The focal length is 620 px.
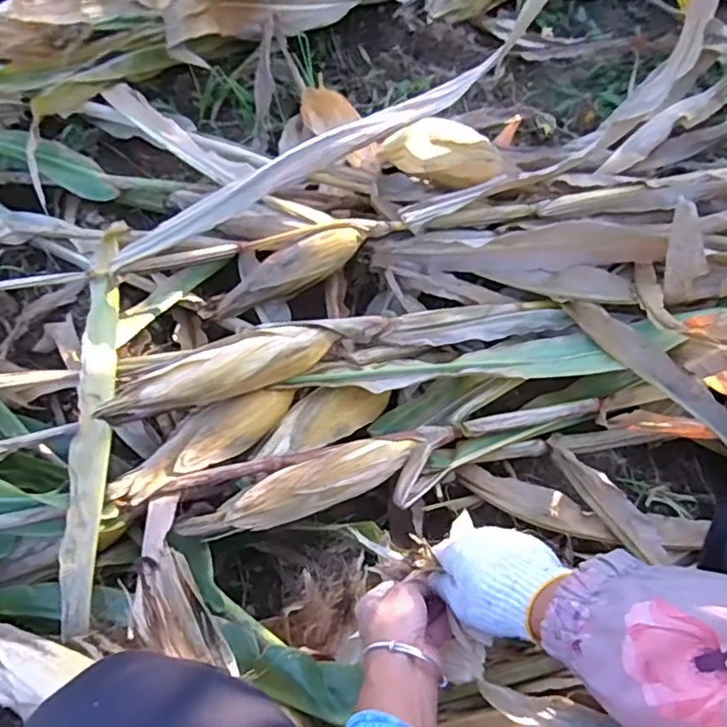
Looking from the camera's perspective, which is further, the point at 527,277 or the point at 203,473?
the point at 527,277

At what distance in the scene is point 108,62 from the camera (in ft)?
3.444

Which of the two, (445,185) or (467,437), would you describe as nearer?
(467,437)

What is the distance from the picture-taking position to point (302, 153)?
2.543 feet

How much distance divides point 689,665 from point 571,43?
47.92 inches

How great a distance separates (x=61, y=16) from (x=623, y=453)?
0.955 metres

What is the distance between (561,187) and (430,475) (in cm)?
46.9

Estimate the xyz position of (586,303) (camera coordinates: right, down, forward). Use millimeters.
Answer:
(290, -76, 799)

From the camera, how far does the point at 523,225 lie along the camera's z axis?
888 millimetres

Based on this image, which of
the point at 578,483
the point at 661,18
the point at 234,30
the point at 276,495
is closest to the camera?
the point at 276,495

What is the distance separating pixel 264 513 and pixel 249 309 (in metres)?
0.341

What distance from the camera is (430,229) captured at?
0.887 metres

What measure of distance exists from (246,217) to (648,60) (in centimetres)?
86.4

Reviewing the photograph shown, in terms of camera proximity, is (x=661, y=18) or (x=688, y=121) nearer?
(x=688, y=121)

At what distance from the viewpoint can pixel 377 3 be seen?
123.6 cm

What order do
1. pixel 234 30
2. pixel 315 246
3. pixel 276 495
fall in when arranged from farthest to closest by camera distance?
pixel 234 30, pixel 315 246, pixel 276 495

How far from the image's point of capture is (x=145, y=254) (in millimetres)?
845

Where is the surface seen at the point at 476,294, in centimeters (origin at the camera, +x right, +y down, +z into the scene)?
(16.1, -9.4, 87.3)

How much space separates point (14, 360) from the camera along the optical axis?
2.961 feet

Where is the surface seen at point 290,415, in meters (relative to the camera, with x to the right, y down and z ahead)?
(-0.089, 0.066, 0.769)

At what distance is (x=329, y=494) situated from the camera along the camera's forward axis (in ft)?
2.196

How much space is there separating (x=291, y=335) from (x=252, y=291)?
0.148 m

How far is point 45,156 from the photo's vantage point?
0.963 m
